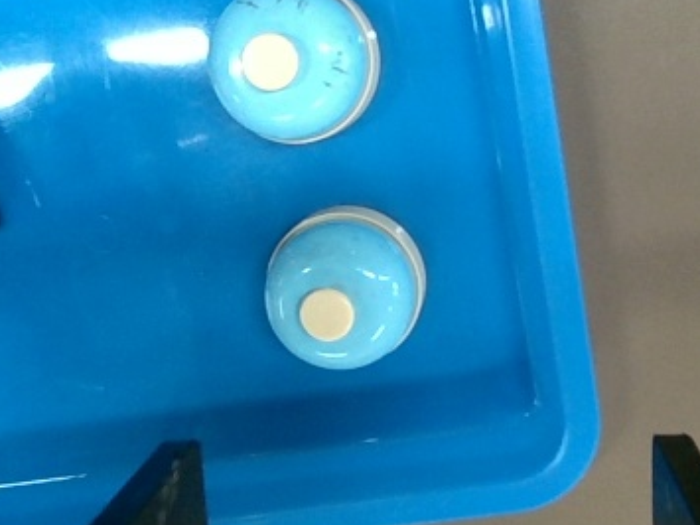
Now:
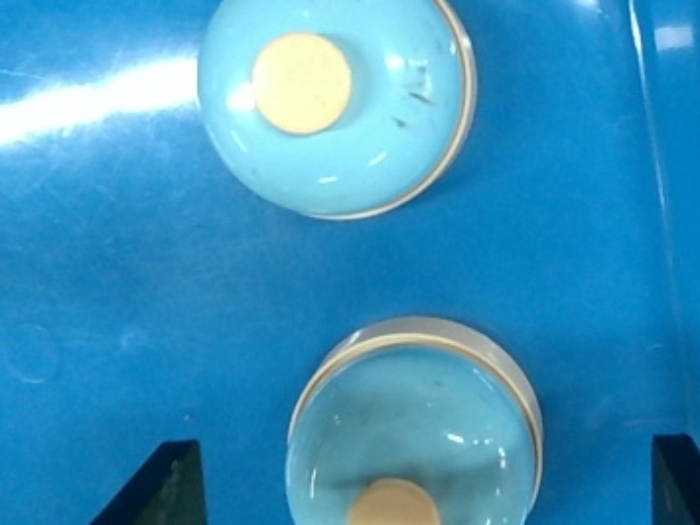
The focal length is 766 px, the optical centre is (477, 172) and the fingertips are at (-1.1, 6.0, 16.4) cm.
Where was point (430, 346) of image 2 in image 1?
[352, 220]
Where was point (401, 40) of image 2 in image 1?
[327, 36]
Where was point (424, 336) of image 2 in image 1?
[349, 214]
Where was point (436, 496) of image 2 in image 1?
[352, 299]
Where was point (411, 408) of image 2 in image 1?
[338, 251]
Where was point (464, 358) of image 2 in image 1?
[372, 227]
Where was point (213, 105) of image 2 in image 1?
[219, 74]
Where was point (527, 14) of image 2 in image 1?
[409, 16]
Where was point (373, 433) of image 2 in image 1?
[315, 265]
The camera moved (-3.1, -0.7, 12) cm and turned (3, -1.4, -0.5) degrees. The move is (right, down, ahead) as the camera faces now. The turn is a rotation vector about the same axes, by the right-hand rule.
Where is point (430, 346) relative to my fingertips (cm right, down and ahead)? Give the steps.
In image 1: (352, 220)
Lens distortion: small
Without the rotation = (352, 220) rotated by (-3, 1.4, 0.5) degrees = (370, 259)
Shift in y = 259 − 346 = -87 px
Pixels from centre = 259 − 172 = 87 px
Depth = (focal length × move down − pixels from centre × move ahead) ÷ shift = (766 × (-0.7) − 87 × 12) ÷ (-87) = (-536.2 − 1044) ÷ (-87) = -1580.2 ÷ (-87) = 18.2 cm
Right of the camera = (x − centre x) × depth ÷ focal length = (430 − 477) × 18.2 ÷ 766 = -1.1 cm
Down from the camera = (y − centre y) × depth ÷ focal length = (346 − 172) × 18.2 ÷ 766 = 4.1 cm
Offset = (right, down, depth) − fingertips = (-1.1, 4.1, 18.2) − (-1.1, 6.0, 16.4) = (0.0, -1.9, 1.8) cm
Between the fingers? no
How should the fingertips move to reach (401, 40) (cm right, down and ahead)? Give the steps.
In image 1: (327, 36)
Lens distortion: small
Without the rotation = (327, 36) rotated by (-3, 1.4, 0.5) degrees = (348, 76)
Shift in x = 348 − 401 = -53 px
Pixels from centre = 348 − 477 = -129 px
Depth = (focal length × move right − pixels from centre × move ahead) ÷ shift = (766 × (-3.1) − (-129) × 12) ÷ (-53) = (-2374.6 − (-1548)) ÷ (-53) = -826.6 ÷ (-53) = 15.6 cm
Right of the camera = (x − centre x) × depth ÷ focal length = (401 − 477) × 15.6 ÷ 766 = -1.5 cm
Down from the camera = (y − centre y) × depth ÷ focal length = (40 − 172) × 15.6 ÷ 766 = -2.7 cm
Offset = (right, down, depth) − fingertips = (-1.5, -2.7, 15.6) − (-1.1, 6.0, 16.4) = (-0.4, -8.7, -0.8) cm
Between the fingers? no
